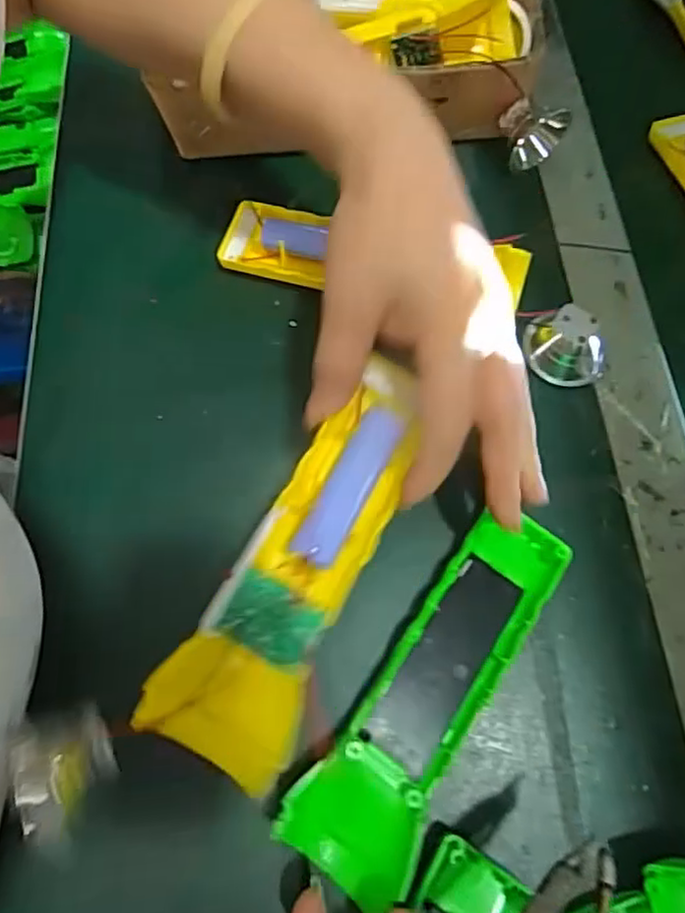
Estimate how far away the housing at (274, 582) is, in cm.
24.8
